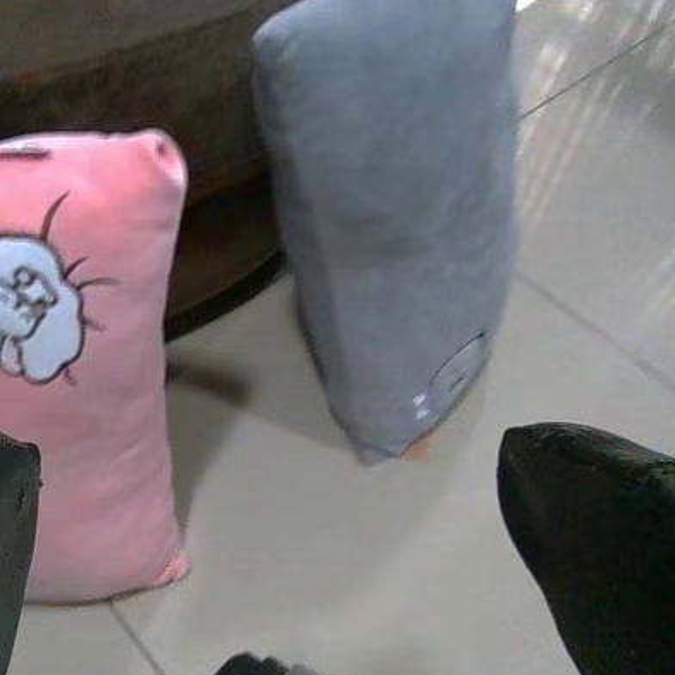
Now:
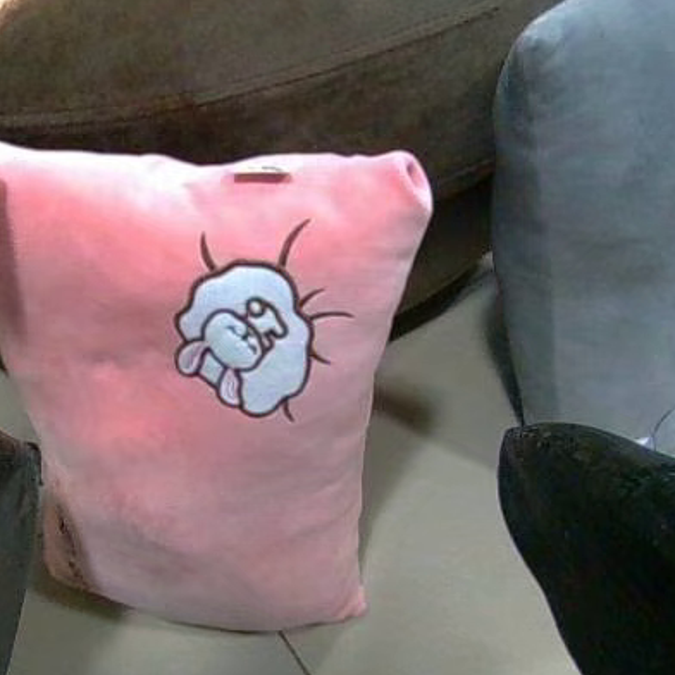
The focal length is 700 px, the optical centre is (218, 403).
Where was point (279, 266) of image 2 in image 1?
[42, 237]
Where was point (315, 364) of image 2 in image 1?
[89, 329]
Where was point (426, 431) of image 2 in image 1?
[243, 403]
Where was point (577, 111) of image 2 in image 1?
[314, 98]
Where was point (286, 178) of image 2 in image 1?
[47, 154]
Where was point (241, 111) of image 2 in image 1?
[15, 94]
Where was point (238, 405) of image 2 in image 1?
[20, 373]
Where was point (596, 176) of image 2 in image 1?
[340, 157]
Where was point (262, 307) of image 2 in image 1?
[30, 277]
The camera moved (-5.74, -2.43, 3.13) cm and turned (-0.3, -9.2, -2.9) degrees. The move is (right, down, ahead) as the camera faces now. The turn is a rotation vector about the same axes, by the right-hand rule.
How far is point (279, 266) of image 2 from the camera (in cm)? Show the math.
Match in image 1: (42, 237)
Lens distortion: small
Without the rotation = (42, 237) rotated by (0.3, 9.2, 2.9) degrees = (166, 232)
Shift in x = 166 − 279 = -113 px
Pixels from centre = 166 − 218 = -52 px
Depth = (focal length × move right − pixels from centre × move ahead) ÷ shift = (700 × (-5.74) − (-52) × 3.13) ÷ (-113) = (-4018 − (-162.76)) ÷ (-113) = -3855.24 ÷ (-113) = 34.1 cm
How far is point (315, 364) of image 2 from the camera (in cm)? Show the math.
Match in image 1: (89, 329)
Lens distortion: small
Without the rotation = (89, 329) rotated by (0.3, 9.2, 2.9) degrees = (207, 323)
Shift in x = 207 − 315 = -108 px
Pixels from centre = 207 − 218 = -11 px
Depth = (focal length × move right − pixels from centre × move ahead) ÷ shift = (700 × (-5.74) − (-11) × 3.13) ÷ (-108) = (-4018 − (-34.43)) ÷ (-108) = -3983.57 ÷ (-108) = 36.9 cm
